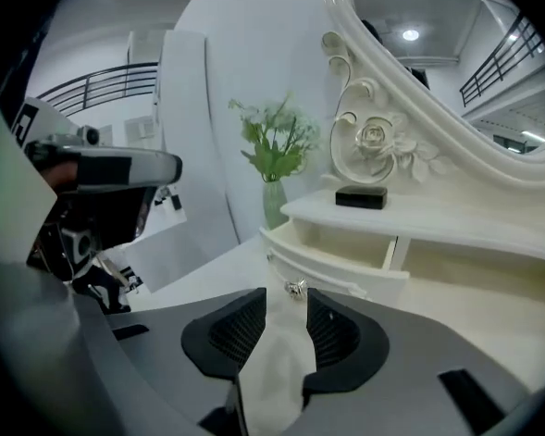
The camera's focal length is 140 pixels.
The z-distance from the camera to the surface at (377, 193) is 14 cm.
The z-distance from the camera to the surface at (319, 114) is 26 cm.
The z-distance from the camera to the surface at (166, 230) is 59 cm.
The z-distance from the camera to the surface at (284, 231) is 21 cm.
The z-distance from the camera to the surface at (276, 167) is 26 cm.
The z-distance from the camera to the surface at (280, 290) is 19 cm.
